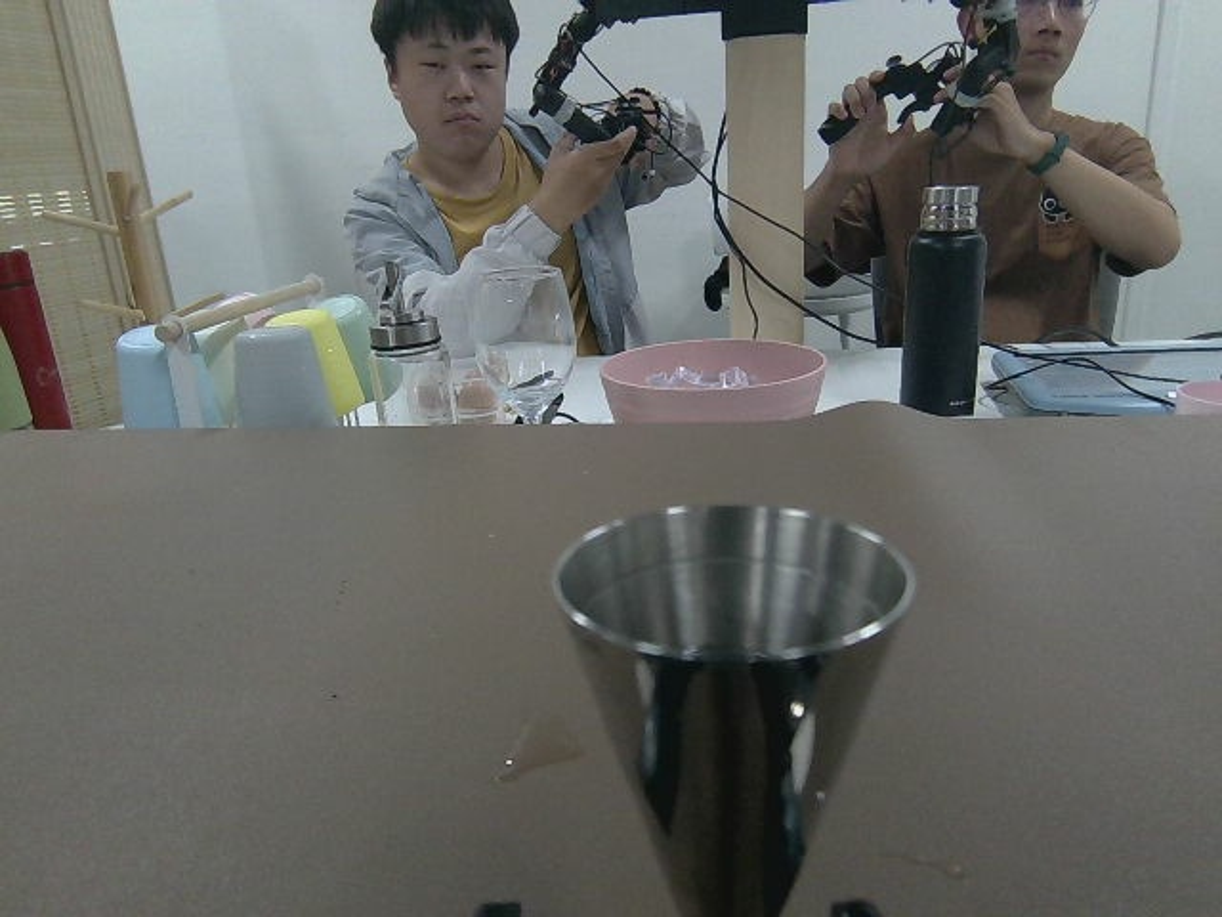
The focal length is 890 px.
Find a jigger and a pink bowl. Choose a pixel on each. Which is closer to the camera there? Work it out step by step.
Jigger: at (732, 625), depth ≈ 14.1 cm
Pink bowl: at (774, 363), depth ≈ 82.2 cm
Comparison: 14.1 < 82.2
Closer to the camera: jigger
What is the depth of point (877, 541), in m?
0.127
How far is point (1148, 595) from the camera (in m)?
0.334
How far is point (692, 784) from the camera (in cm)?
11.2
